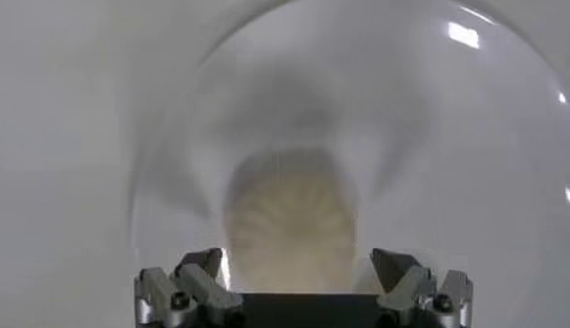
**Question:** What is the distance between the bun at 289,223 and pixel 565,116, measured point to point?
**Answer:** About 20.2 cm

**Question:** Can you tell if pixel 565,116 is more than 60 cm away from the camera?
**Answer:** No

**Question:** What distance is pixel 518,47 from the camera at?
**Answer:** About 26.7 cm

